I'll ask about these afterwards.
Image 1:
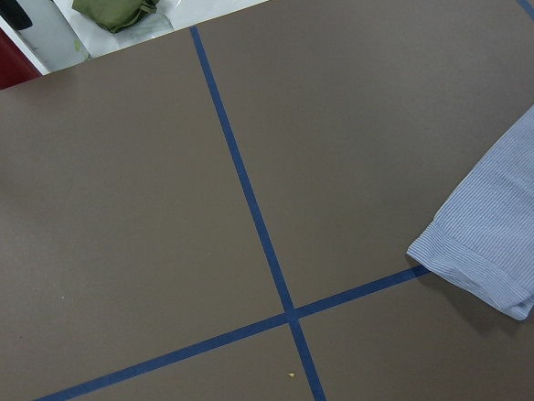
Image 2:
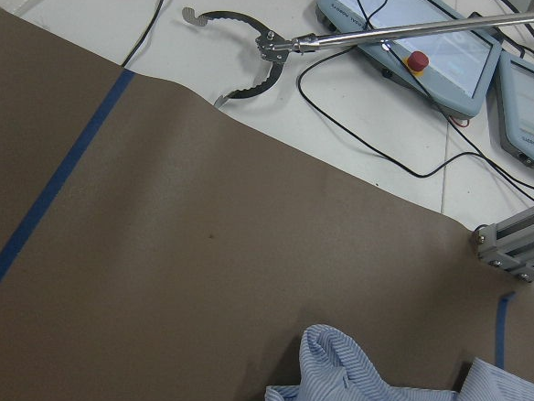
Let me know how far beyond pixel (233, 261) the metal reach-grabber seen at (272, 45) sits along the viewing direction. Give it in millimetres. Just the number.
228
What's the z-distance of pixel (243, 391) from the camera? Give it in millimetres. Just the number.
291
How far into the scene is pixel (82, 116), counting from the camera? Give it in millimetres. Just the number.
340
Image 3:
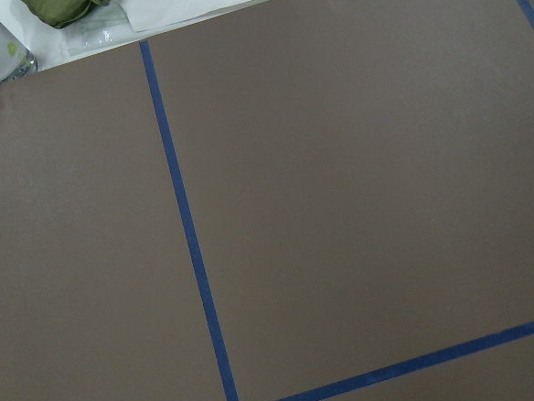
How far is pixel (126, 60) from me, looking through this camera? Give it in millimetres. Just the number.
464
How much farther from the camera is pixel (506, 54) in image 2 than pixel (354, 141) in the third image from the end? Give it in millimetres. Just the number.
296
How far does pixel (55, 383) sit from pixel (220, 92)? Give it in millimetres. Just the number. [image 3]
320
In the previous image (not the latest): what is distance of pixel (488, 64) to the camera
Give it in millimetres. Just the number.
719
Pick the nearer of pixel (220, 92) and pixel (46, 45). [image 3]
pixel (220, 92)
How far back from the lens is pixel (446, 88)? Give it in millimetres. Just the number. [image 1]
483
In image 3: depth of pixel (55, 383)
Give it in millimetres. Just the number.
381
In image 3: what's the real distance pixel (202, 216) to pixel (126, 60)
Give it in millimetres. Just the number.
199
